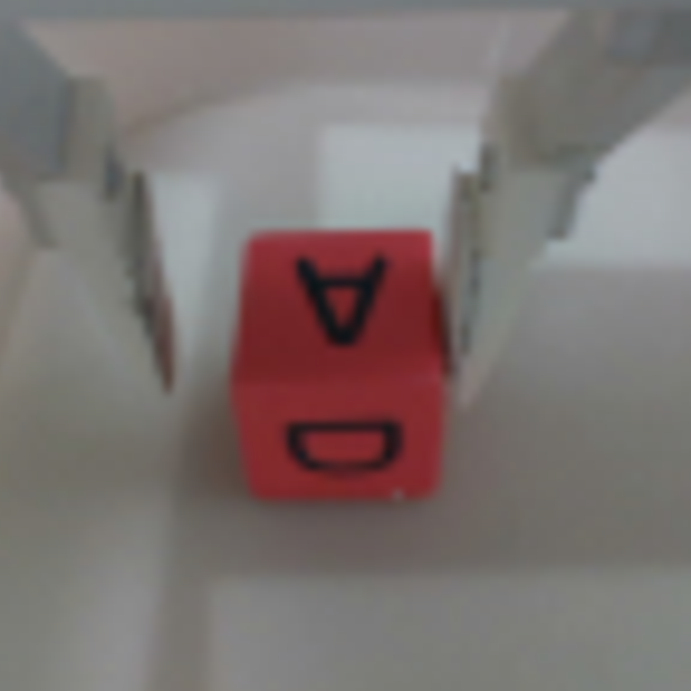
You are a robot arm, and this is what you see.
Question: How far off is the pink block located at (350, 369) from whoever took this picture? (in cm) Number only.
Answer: 16.6

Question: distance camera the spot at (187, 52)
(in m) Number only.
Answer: 0.259

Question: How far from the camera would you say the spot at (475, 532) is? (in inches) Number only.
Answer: 7.3

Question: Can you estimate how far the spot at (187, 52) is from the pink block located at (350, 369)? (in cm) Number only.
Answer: 12.9

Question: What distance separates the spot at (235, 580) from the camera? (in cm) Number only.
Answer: 17.9

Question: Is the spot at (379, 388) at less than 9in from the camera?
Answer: Yes

